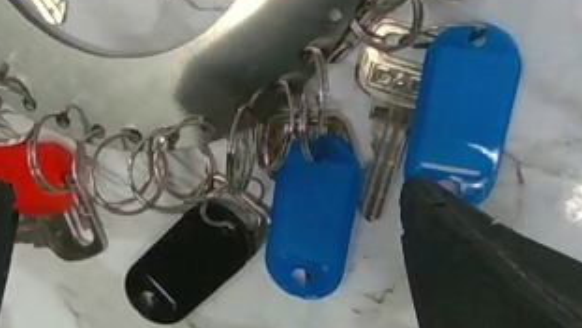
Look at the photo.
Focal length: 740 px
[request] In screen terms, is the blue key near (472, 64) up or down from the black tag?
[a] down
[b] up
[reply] b
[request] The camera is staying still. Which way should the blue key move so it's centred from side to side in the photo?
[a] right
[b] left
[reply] b
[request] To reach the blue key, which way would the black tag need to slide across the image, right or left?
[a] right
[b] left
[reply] a
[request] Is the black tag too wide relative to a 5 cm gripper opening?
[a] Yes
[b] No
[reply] b
